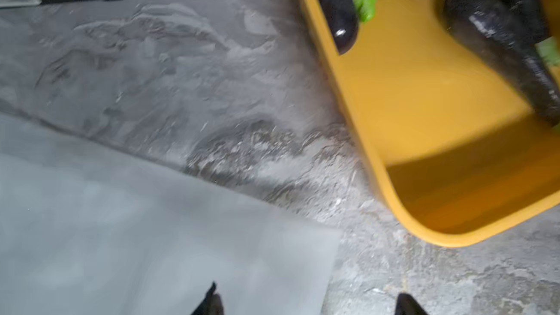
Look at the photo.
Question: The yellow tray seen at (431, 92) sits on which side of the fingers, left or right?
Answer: I'm going with right.

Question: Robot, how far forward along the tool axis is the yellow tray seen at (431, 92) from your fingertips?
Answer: Something like 0.206 metres.

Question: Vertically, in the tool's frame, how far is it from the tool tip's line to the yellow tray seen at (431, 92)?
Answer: Jog 0.009 metres up.

